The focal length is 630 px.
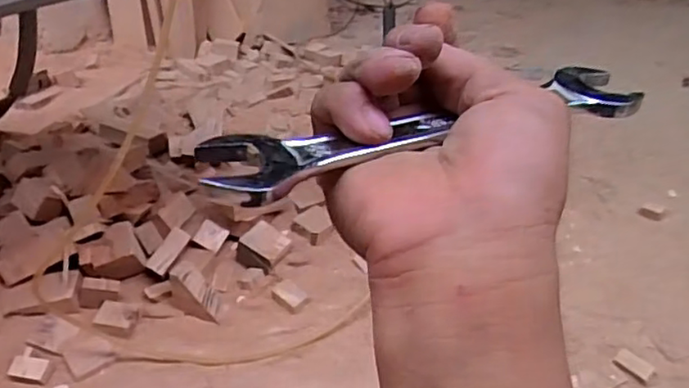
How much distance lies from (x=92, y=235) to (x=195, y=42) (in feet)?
3.719

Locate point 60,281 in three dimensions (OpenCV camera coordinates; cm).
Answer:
(-49.0, 15.2, 109.2)

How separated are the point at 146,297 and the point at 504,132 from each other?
1014 mm

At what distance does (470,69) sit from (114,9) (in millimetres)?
2101

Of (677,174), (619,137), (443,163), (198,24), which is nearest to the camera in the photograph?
(443,163)

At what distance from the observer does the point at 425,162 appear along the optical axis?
0.228m

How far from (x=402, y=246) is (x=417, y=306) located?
2.0 cm

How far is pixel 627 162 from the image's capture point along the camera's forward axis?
1325 mm

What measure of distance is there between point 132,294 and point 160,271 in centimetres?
6.4

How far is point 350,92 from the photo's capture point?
0.796ft

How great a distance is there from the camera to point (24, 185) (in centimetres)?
115.8

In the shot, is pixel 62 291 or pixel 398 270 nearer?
pixel 398 270

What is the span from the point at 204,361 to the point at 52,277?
12.39 inches

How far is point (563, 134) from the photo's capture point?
9.32 inches

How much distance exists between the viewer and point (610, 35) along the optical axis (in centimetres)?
194.2

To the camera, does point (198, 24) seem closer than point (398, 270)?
No

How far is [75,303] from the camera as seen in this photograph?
107.6cm

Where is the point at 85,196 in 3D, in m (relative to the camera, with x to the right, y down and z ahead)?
(-0.470, 0.004, 1.147)

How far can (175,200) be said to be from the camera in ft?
4.029

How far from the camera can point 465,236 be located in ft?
0.685

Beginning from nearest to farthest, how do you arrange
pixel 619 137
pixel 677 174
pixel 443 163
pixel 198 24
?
pixel 443 163, pixel 677 174, pixel 619 137, pixel 198 24

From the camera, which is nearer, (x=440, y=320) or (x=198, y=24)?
(x=440, y=320)

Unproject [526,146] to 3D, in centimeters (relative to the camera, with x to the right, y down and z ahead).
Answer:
(6.3, -1.7, 22.0)
